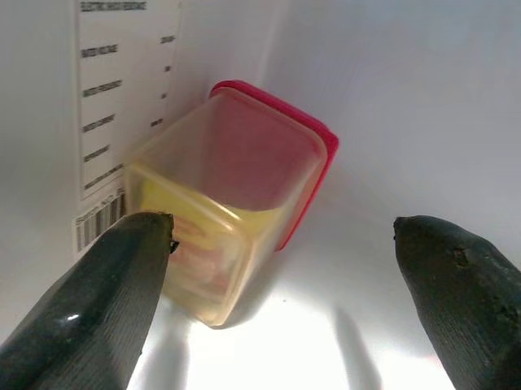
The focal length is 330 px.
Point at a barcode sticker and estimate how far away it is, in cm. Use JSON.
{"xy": [94, 223], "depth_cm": 11.4}
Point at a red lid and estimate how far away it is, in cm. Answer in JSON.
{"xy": [275, 101], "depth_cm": 17.0}
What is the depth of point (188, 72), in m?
0.128
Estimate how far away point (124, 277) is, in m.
0.064
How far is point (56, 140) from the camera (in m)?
0.084
